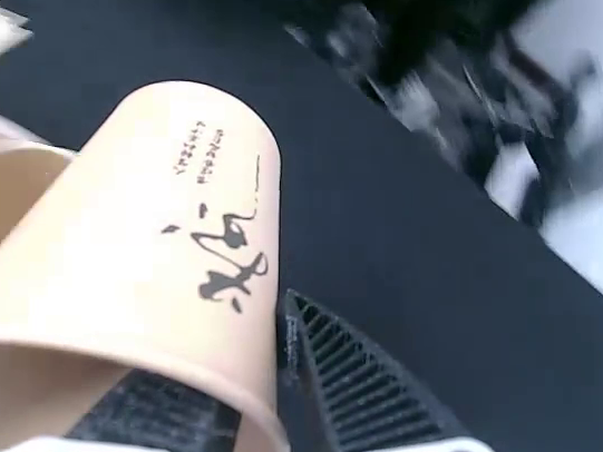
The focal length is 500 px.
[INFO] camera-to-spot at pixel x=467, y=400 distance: 16.0 in
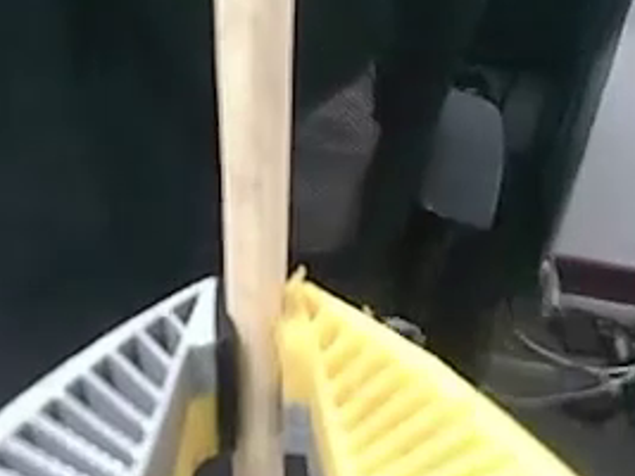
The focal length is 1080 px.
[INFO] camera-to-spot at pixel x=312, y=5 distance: 24.2 in
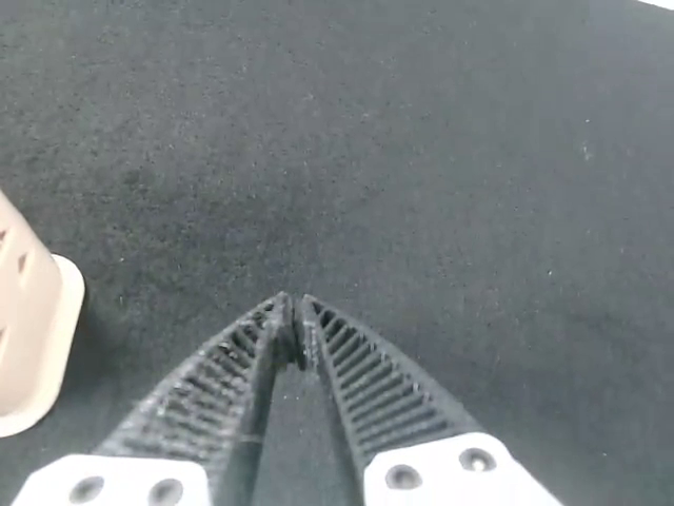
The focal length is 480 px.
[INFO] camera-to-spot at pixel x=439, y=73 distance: 11.2 in
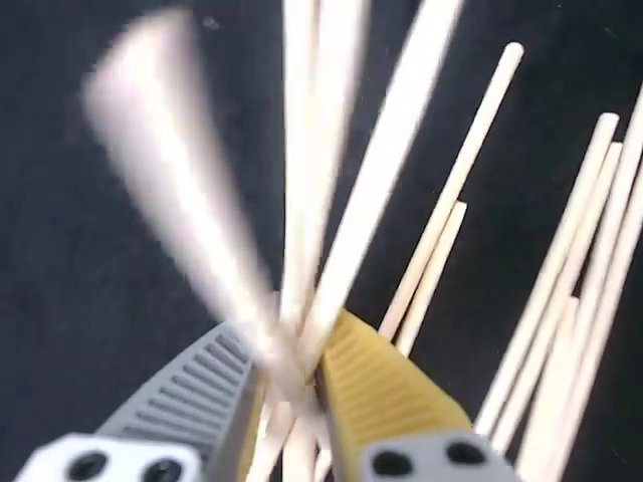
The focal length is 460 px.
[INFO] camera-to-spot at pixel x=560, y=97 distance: 6.0 in
